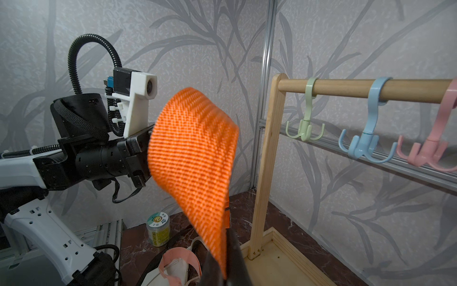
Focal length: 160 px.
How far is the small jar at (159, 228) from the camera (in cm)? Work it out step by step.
Physical size ≈ 7.6 cm
Opposite edges: (148, 231), (169, 227)
Size in the image = sqrt((169 - 148)^2 + (231 - 227)^2) = 21 px
Distance = focal length * physical size / size in the image = 160 * 7.6 / 21 = 57.9 cm
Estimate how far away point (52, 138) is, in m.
0.542
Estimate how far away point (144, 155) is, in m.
0.217
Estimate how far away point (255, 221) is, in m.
0.531
